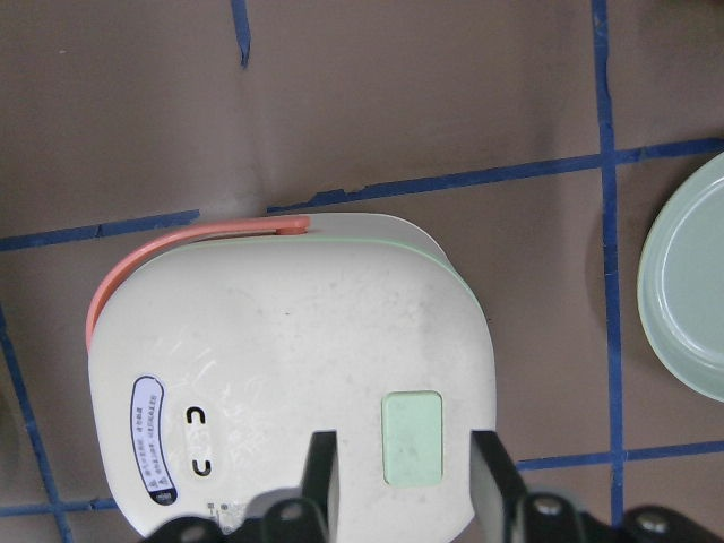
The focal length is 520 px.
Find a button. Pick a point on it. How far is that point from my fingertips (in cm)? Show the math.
Where the fingertips would meet: pixel (404, 464), depth ≈ 16.0 cm
Button: pixel (413, 434), depth ≈ 22.3 cm
Forward = object depth − fingertip depth = 22.3 − 16.0 = 6.3 cm
Right of the fingertips ≈ 0.8 cm
Down from the fingertips ≈ 1.1 cm
Distance = √(forward² + right² + down²) = √(6.3² + 0.8² + 1.1²) = 6.4 cm
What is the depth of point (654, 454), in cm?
42.0
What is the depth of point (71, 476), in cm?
44.8
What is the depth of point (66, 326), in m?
0.417
